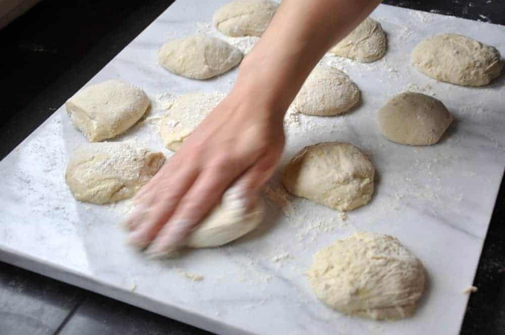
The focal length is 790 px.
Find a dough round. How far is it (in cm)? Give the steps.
Location: (368, 277)
Edge pixels: (310, 268), (423, 285)
Apparent size = √((423 - 310)² + (285 - 268)²) = 114 px
Actual size ≈ 10.0 cm
Distance from the camera = focal length · actual size / apparent size = 790 · 10.0 / 114 = 69.3 cm
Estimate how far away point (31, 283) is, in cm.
74.3
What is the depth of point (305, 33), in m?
0.733
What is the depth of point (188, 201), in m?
0.701
